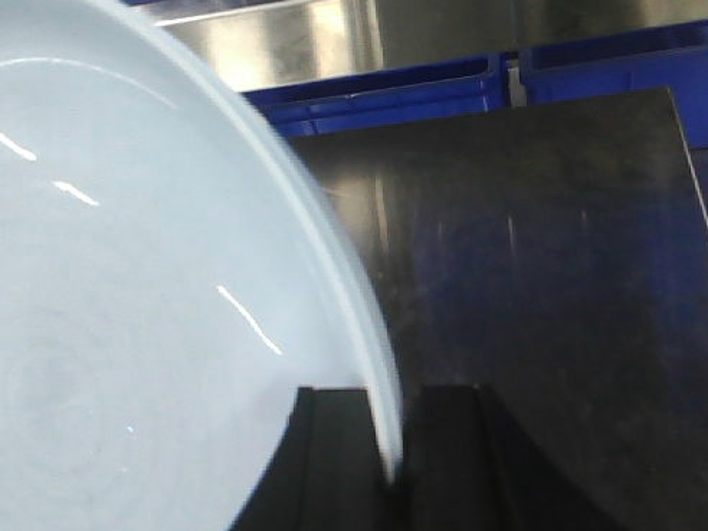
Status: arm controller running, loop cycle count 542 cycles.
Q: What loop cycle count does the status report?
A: 542 cycles
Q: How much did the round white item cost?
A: Can't tell from the photo.
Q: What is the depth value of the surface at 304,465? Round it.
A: 9 cm
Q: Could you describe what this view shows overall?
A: A large, glossy, round white object fills the left side of the view, close to the camera. Behind it is a dark, shiny flat surface, with blue plastic containers and a strip of shiny metal toward the top. Black gripper parts show at the bottom edge.
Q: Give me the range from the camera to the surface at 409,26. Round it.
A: 46 cm
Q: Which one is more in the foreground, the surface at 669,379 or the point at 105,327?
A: the point at 105,327
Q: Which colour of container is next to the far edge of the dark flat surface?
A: Blue
